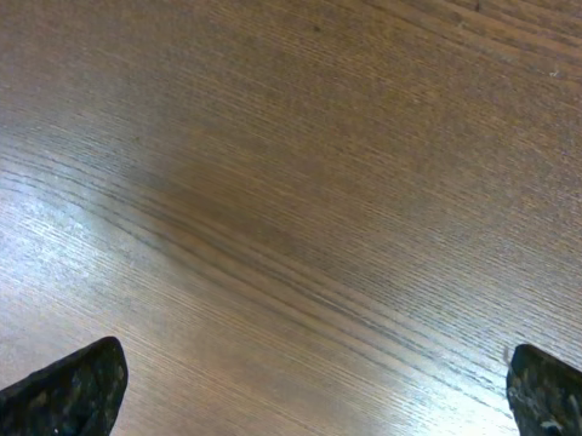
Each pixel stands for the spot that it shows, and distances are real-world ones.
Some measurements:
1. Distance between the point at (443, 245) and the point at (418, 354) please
0.066 m
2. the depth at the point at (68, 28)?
It's about 0.224 m away.
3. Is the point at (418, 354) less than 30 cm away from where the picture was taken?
Yes
